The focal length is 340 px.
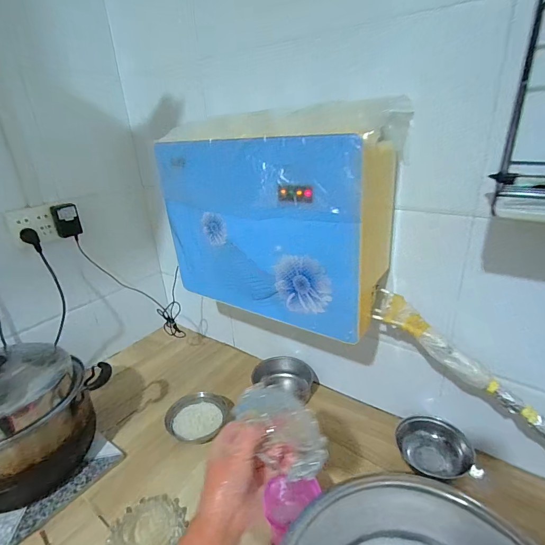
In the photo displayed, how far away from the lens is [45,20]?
771 millimetres

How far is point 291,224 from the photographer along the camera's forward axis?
0.57m

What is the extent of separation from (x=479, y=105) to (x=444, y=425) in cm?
60.3

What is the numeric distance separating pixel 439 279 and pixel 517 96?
1.004 feet

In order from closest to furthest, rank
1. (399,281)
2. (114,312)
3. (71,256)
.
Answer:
(399,281), (71,256), (114,312)

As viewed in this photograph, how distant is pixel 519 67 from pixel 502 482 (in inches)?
27.53

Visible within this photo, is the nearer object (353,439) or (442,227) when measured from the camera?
(442,227)

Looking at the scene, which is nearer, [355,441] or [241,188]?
[241,188]

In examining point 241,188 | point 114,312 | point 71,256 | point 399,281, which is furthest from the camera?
point 114,312

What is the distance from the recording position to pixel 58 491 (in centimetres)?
65.4

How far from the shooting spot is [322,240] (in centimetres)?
55.2

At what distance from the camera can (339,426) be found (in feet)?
2.57

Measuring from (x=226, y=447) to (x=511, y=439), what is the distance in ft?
1.98

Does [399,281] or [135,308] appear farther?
[135,308]

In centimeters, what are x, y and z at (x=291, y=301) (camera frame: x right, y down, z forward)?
(3.6, 5.5, 64.3)

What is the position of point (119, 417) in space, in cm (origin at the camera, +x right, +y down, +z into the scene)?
(-37.4, 35.6, 83.1)

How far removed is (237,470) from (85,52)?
101.2 centimetres

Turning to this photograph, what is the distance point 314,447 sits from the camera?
1.394 ft

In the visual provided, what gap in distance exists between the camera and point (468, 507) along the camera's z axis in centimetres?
50.5

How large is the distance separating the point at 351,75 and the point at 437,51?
158 mm

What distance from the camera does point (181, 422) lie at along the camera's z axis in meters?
0.77

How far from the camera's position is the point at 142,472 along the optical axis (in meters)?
0.69

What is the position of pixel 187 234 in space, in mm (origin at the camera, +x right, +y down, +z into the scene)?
(-190, -85, 755)
